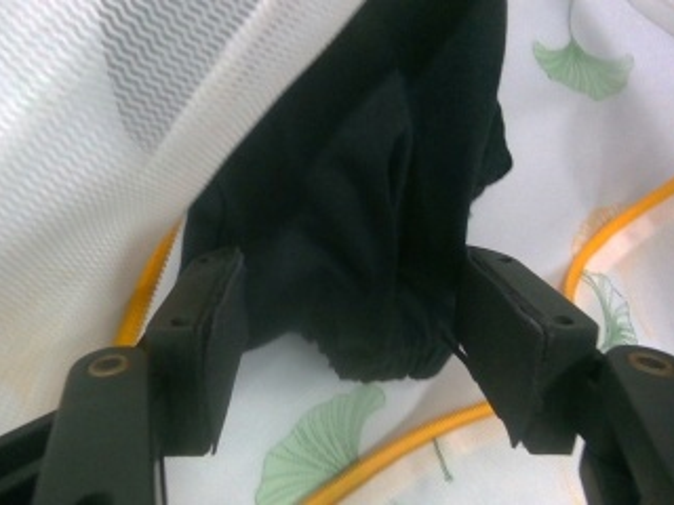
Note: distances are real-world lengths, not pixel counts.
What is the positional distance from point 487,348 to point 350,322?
3.3cm

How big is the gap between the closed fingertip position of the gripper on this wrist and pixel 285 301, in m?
0.017

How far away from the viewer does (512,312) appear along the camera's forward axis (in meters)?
0.081

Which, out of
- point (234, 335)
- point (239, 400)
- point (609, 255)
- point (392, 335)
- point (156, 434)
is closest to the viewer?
point (156, 434)

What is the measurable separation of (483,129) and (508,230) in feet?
0.342

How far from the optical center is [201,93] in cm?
7.1

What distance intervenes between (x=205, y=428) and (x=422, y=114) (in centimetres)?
7.6

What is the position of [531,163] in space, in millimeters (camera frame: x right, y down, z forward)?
(86, -40, 209)

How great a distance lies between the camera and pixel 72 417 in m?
0.056

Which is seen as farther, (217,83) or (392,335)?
(392,335)

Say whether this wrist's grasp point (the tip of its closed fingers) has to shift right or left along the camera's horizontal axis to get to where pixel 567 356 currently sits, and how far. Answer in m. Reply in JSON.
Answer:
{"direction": "right", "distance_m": 0.033}

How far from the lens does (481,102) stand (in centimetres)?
9.9

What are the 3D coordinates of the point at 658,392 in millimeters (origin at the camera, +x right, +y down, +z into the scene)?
(43, 19, 64)

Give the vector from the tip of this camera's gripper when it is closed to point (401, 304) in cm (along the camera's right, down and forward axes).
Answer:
(1.3, 0.6, 0.2)

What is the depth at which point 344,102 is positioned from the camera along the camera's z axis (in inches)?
3.82

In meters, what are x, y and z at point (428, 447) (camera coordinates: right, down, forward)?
(0.032, 0.069, 0.164)

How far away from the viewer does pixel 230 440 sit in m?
0.138

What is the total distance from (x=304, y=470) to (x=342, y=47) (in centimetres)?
12.4

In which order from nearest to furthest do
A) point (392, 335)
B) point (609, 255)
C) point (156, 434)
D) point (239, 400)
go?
point (156, 434) < point (392, 335) < point (239, 400) < point (609, 255)

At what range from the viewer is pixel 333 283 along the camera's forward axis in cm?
11.2

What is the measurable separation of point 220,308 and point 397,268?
48mm

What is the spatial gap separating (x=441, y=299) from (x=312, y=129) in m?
0.051

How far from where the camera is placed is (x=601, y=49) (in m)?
0.244

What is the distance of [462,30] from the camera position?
0.310 ft

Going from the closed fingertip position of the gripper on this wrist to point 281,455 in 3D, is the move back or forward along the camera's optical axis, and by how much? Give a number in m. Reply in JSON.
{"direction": "forward", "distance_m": 0.030}

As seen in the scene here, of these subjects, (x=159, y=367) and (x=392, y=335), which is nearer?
(x=159, y=367)
